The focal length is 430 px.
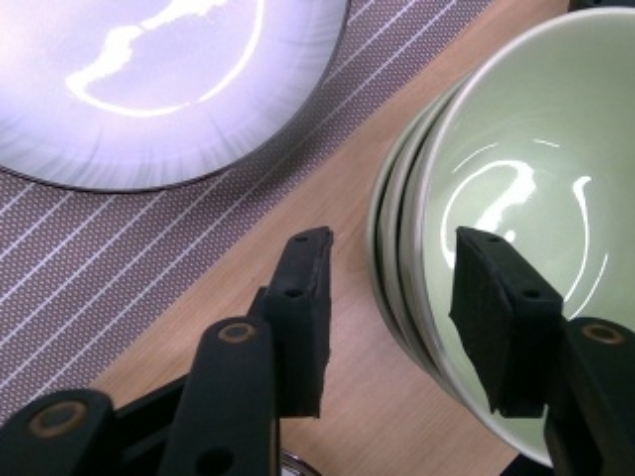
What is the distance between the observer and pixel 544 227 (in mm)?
181

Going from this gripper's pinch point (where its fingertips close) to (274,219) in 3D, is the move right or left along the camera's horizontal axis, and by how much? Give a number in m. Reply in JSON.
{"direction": "left", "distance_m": 0.038}

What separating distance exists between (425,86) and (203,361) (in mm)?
181

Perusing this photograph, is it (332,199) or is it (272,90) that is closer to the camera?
(272,90)

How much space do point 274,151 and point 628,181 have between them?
147 millimetres

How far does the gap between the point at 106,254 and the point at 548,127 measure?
19.3cm

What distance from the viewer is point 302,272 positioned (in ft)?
0.273

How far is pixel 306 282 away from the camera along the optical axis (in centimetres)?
8.0

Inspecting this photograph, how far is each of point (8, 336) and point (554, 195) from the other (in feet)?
0.792

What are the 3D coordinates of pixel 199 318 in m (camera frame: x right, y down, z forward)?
(-0.053, 0.037, 0.202)

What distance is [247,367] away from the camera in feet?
0.206

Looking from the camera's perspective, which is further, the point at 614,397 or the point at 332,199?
the point at 332,199

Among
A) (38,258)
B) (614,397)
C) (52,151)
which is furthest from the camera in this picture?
(38,258)

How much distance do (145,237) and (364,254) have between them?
0.099 meters

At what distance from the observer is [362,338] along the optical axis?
0.210 metres

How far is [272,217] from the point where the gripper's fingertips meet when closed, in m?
0.099

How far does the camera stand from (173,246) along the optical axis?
0.198 m

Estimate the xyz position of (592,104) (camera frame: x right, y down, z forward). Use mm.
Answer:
(98, -48, 145)

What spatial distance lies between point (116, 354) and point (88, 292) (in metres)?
0.030

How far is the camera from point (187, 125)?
18.7cm

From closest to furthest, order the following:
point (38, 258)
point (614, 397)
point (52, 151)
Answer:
point (614, 397)
point (52, 151)
point (38, 258)

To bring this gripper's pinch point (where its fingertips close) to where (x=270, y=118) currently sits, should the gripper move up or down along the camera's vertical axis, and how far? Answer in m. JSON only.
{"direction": "up", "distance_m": 0.056}

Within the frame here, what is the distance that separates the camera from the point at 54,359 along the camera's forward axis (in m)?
0.197

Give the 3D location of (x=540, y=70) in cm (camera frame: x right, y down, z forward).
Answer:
(7.2, -5.4, 13.3)

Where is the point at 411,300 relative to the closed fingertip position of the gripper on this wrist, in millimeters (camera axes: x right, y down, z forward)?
(6, 9, 0)

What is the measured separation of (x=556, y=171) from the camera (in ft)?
0.569

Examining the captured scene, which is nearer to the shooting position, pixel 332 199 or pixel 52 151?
pixel 52 151
